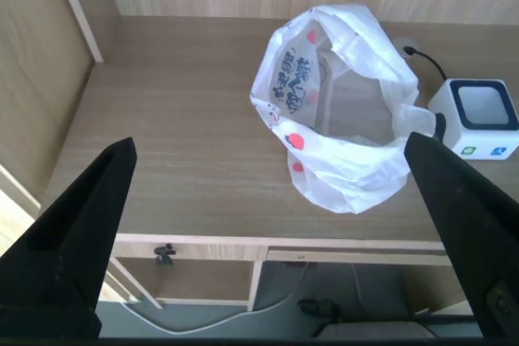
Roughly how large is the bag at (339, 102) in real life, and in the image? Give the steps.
Actual size ≈ 27.8 cm
Edges: (297, 17), (388, 197)
Size in pixels = √((388 − 297)² + (197 − 17)²) = 202 px
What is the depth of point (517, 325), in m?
0.08
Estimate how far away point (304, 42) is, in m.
0.56
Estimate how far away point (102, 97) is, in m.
0.59
